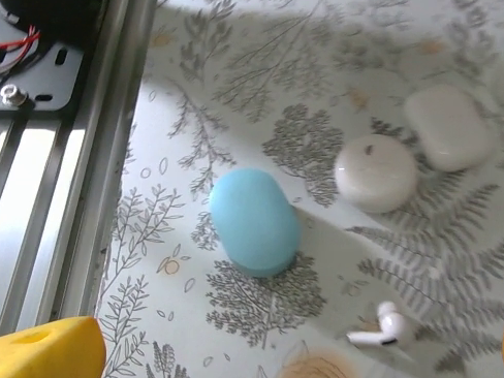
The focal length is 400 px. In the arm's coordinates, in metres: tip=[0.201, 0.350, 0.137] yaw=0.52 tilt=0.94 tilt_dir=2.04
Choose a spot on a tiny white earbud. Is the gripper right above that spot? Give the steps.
Tiny white earbud: at (396, 327)
Spot straight below the gripper: (284, 368)
Offset right in the image ≈ 0.055 m
Offset up in the image ≈ 0.017 m
Image right, in the arm's axes = (cos(yaw), sin(yaw)) = (cos(0.52), sin(0.52)) = (0.868, 0.497)
Image up, in the arm's axes = (-sin(yaw), cos(yaw)) = (-0.497, 0.868)
Move = offset right × image right + offset up × image up = 0.055 × (0.868, 0.497) + 0.017 × (-0.497, 0.868) = (0.039, 0.042) m
New position = tip + move = (0.201, 0.350) + (0.039, 0.042) = (0.240, 0.392) m
Length of the move = √(0.039² + 0.042²) = 0.057 m
Lined up (within 0.02 m)? 0.057 ≥ 0.02, so no
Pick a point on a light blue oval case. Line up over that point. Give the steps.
Light blue oval case: at (253, 217)
Spot straight below the gripper: (284, 368)
Offset right in the image ≈ -0.017 m
Offset up in the image ≈ 0.069 m
Image right, in the arm's axes = (cos(yaw), sin(yaw)) = (cos(0.52), sin(0.52)) = (0.868, 0.497)
Image up, in the arm's axes = (-sin(yaw), cos(yaw)) = (-0.497, 0.868)
Move = offset right × image right + offset up × image up = -0.017 × (0.868, 0.497) + 0.069 × (-0.497, 0.868) = (-0.049, 0.051) m
New position = tip + move = (0.201, 0.350) + (-0.049, 0.051) = (0.152, 0.401) m
Length of the move = √((-0.049)² + 0.051²) = 0.071 m
Lined up already (within 0.02 m)? 0.071 ≥ 0.02, so no
